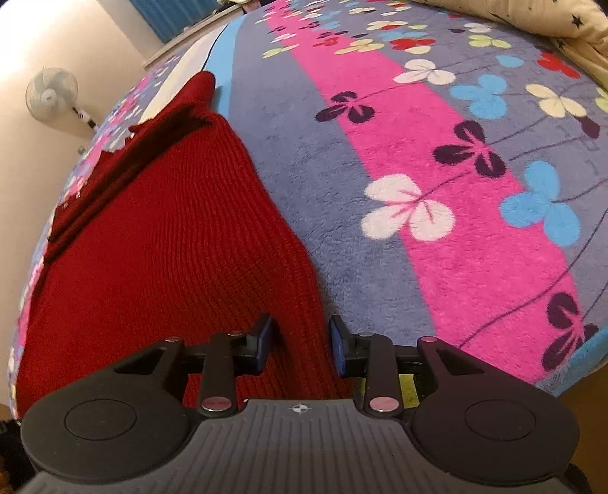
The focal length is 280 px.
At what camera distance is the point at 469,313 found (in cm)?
13.7

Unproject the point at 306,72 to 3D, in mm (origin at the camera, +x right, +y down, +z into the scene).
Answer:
(8, -254, 338)

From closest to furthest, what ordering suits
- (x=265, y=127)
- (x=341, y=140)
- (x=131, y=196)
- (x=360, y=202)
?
(x=360, y=202) < (x=341, y=140) < (x=265, y=127) < (x=131, y=196)

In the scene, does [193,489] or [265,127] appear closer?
[193,489]

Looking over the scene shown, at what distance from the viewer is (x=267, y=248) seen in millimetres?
170

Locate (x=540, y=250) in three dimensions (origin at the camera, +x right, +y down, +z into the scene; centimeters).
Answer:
(15.2, -0.3, 13.3)

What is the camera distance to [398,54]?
0.946 feet

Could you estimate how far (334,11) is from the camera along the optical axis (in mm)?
550

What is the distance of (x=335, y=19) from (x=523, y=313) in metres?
0.690

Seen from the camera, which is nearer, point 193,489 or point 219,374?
point 193,489

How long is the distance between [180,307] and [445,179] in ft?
0.666

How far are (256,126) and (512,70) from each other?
31.0 centimetres

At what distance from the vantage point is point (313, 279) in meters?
0.151

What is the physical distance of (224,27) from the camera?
3.375 ft

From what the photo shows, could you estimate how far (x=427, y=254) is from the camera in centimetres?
16.2

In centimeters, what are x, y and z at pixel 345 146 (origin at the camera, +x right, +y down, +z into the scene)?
(3.8, -9.1, 22.6)

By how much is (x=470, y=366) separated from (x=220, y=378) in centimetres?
7.2

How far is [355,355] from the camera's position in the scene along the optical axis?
9.0cm

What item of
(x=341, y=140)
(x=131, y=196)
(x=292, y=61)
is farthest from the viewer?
(x=292, y=61)

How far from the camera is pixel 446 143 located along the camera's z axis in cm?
19.1

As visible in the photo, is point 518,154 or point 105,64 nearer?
point 518,154

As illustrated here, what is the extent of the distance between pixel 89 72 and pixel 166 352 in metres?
2.403

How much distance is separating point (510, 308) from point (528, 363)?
35 mm
